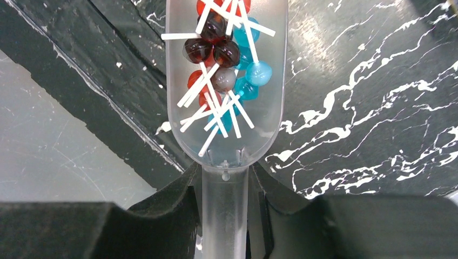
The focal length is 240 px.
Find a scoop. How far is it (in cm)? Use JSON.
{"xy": [231, 153], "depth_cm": 11.7}
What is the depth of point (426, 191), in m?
0.33
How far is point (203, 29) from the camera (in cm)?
10.5
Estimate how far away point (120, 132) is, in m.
0.30
